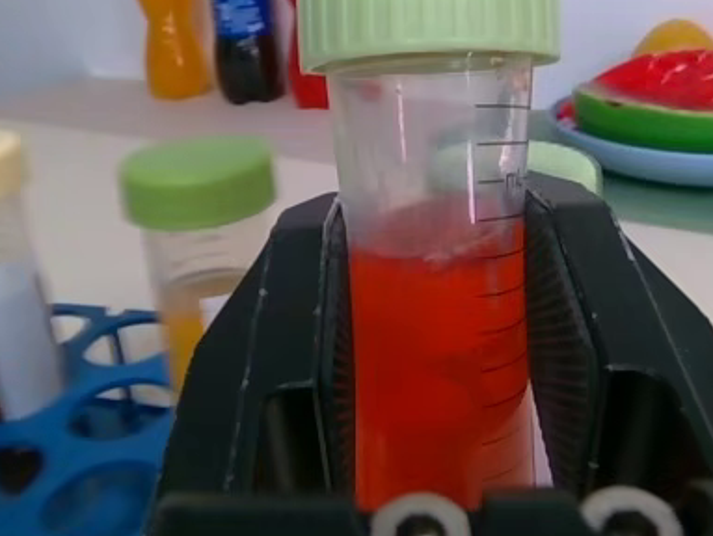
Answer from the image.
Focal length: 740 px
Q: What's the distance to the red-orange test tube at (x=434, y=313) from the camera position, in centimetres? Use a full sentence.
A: Looking through the camera, the red-orange test tube at (x=434, y=313) is about 9.2 cm away.
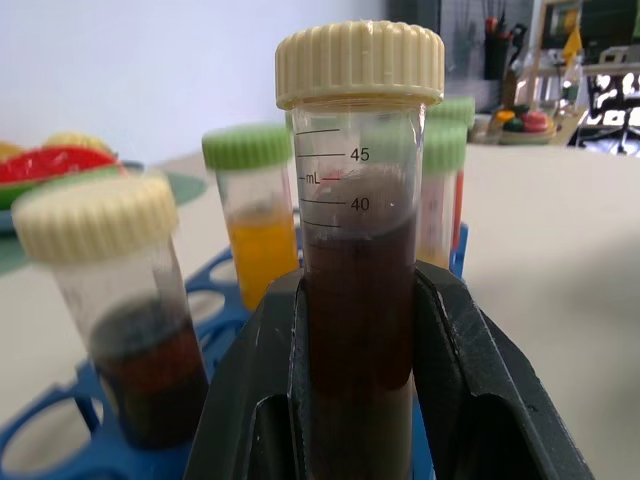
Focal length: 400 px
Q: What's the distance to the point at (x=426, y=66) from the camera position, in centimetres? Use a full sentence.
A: Looking through the camera, the point at (x=426, y=66) is about 7.0 cm away.
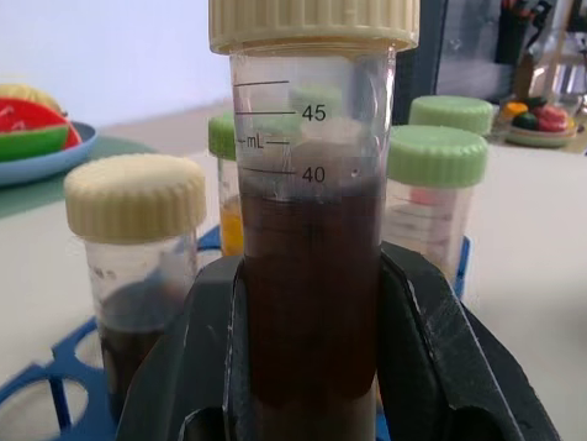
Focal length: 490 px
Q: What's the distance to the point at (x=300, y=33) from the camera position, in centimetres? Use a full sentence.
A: Looking through the camera, the point at (x=300, y=33) is about 6.7 cm away.
